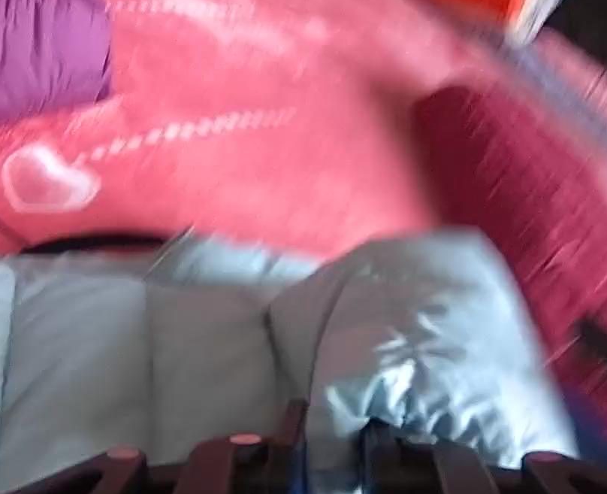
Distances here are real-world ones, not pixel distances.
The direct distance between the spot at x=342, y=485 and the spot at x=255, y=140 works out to 347 mm.
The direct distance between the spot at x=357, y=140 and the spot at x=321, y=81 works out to 103 mm.
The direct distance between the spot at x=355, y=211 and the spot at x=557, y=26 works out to 966 mm.
